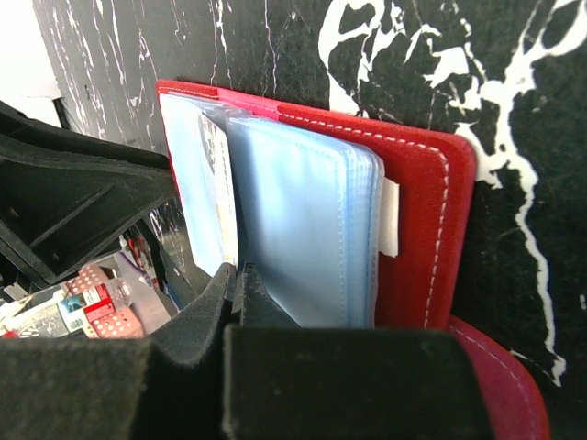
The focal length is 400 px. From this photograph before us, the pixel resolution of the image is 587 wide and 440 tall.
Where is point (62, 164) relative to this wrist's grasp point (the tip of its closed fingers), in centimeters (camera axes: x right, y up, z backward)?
(-8.4, 4.4, -2.4)

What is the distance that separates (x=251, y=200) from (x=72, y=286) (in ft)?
2.457

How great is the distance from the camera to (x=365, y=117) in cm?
9.5

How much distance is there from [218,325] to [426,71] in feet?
0.216

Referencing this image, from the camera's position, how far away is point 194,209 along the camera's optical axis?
18.5cm

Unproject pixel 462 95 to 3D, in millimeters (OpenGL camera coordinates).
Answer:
(30, 22, -74)

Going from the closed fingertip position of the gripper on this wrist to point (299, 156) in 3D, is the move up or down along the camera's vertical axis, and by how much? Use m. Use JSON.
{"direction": "up", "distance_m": 0.035}

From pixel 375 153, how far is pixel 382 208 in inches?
0.49

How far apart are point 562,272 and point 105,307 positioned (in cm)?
78.9

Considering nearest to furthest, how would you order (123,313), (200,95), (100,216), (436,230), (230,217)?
(436,230) → (230,217) → (200,95) → (100,216) → (123,313)

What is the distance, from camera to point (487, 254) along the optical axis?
0.269ft

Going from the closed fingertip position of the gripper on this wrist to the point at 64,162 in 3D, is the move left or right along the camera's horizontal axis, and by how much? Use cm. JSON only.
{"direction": "left", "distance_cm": 8.3}

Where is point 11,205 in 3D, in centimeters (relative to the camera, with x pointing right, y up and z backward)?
(-12.9, 0.7, -17.0)

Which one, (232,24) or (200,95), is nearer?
(232,24)

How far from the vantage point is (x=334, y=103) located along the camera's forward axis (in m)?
0.102

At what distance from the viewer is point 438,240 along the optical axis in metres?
0.085

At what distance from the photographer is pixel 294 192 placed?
0.353 feet

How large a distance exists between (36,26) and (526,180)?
66.9cm

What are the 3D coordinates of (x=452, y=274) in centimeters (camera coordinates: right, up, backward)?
(3.3, -1.2, -8.6)

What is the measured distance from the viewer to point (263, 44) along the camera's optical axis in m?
0.117

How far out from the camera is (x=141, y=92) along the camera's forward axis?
0.752 feet

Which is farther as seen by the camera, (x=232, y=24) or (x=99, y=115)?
(x=99, y=115)

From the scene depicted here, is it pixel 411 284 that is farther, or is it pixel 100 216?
pixel 100 216

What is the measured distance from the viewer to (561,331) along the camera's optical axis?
75 mm

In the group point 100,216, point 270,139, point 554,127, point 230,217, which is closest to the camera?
point 554,127

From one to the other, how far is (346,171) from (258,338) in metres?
0.059

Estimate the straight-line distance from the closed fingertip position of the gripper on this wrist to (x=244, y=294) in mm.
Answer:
44
